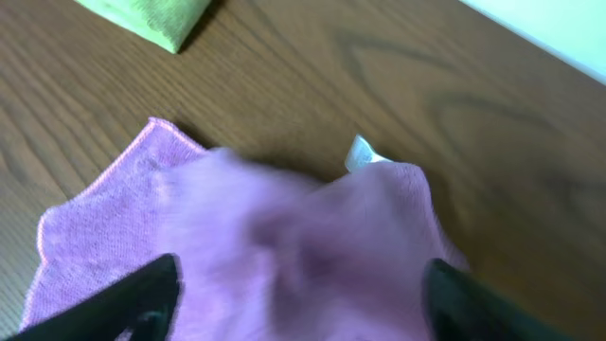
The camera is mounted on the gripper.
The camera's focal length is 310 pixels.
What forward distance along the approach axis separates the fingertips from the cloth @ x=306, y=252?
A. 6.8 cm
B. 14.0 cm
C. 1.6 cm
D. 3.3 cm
A.

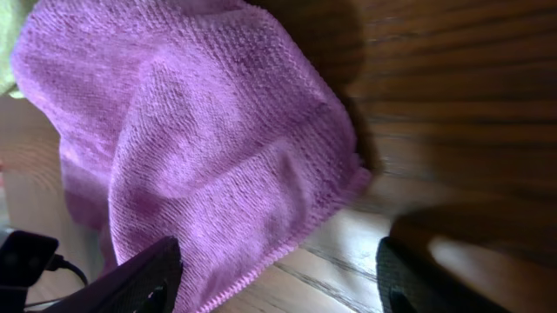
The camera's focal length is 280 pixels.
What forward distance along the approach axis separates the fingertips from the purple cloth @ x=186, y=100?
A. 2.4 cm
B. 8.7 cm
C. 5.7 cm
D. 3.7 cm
D.

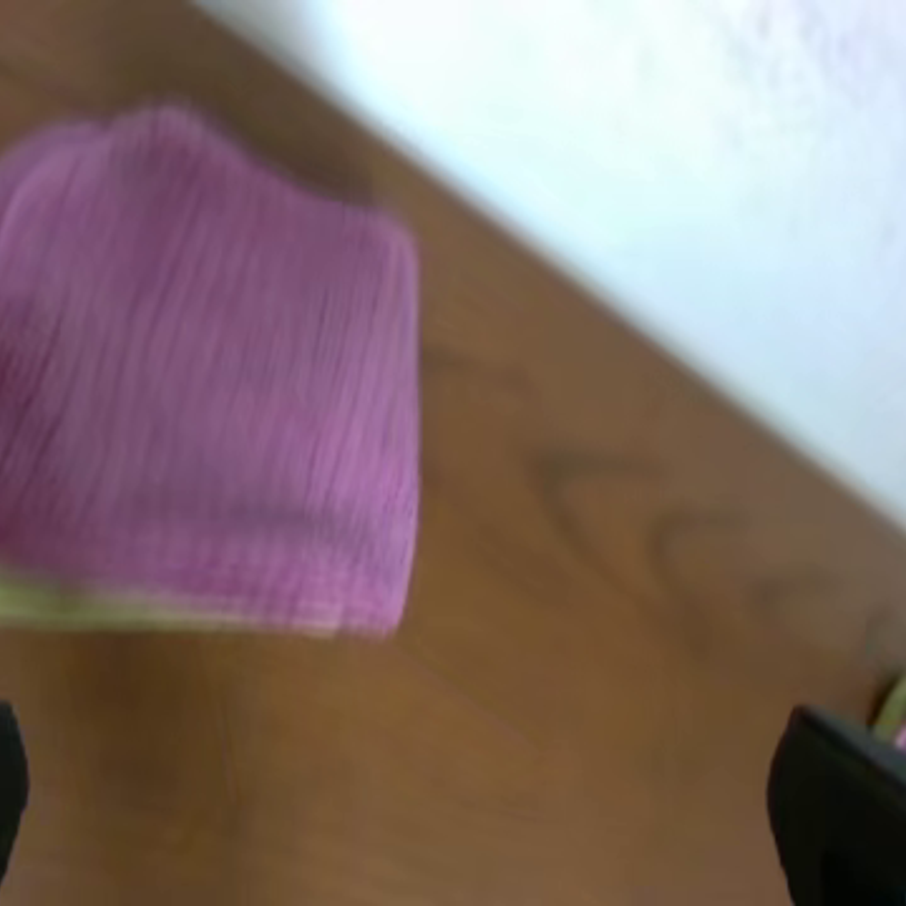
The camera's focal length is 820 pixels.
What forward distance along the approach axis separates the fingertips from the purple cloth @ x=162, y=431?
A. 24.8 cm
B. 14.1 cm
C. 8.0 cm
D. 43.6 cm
B.

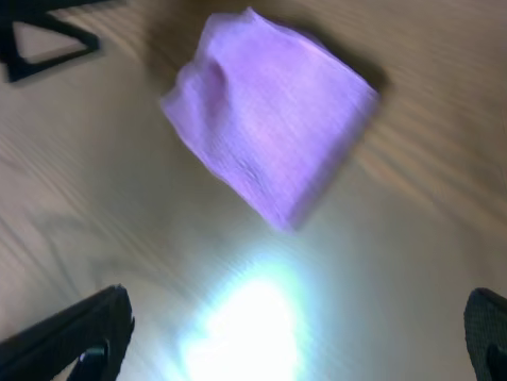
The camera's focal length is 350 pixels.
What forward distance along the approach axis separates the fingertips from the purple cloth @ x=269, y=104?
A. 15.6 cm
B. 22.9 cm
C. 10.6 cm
B.

